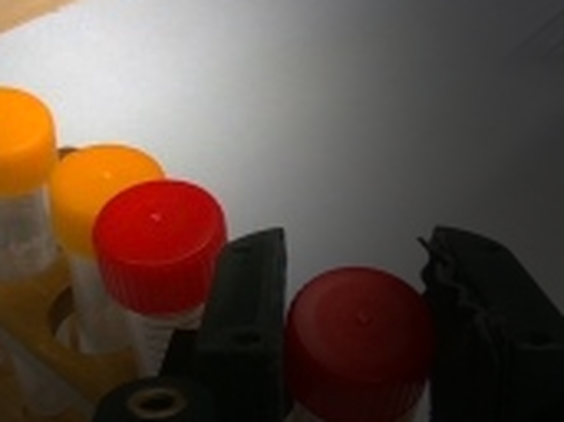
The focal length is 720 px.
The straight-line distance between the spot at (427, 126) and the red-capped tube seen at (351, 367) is 292 mm.
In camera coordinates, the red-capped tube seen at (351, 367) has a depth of 84 mm.
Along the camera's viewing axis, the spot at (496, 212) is 318 mm out.
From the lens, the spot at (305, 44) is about 415 mm away.
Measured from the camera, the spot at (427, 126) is 362 mm away.
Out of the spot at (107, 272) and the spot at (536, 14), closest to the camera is the spot at (107, 272).
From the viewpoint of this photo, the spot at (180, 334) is 88 mm away.
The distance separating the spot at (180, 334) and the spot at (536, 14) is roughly 429 mm.
